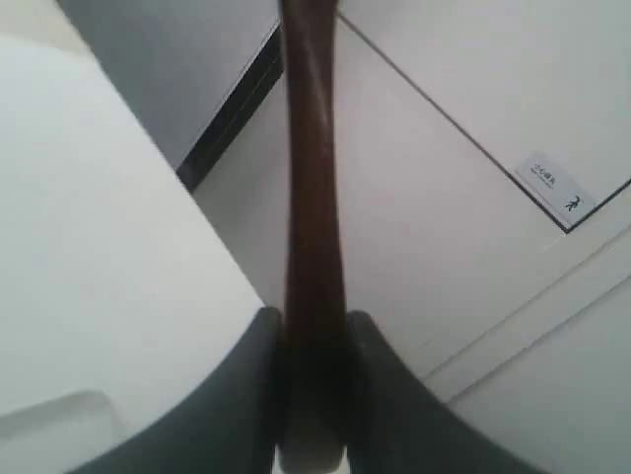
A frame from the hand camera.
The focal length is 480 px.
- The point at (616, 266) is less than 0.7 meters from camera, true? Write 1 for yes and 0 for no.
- 0
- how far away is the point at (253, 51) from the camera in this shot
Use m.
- 1.171 meters
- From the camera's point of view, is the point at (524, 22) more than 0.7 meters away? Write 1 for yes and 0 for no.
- 1
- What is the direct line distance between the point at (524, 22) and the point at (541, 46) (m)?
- 0.059 meters
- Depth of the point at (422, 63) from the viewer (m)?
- 1.021 meters
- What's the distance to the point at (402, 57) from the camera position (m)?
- 1.041 meters
